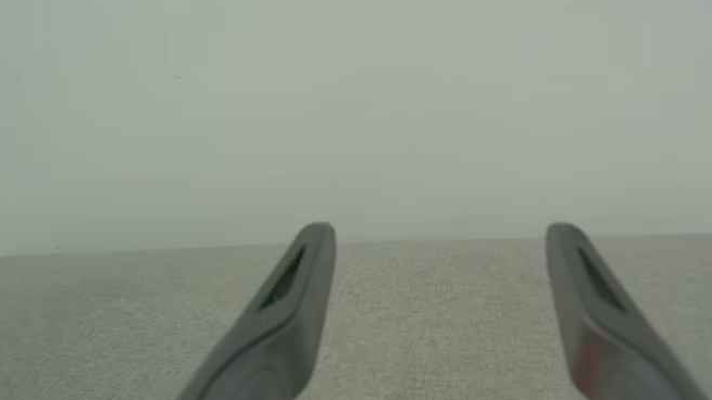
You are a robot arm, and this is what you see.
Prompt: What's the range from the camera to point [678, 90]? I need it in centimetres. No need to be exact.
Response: 56 centimetres

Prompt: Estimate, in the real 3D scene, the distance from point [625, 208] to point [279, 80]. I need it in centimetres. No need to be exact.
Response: 45 centimetres

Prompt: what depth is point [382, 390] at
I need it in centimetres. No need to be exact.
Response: 32 centimetres

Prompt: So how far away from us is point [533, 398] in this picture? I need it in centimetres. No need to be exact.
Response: 29 centimetres

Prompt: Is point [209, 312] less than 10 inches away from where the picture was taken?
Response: no

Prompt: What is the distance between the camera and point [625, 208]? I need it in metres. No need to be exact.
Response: 0.62 metres

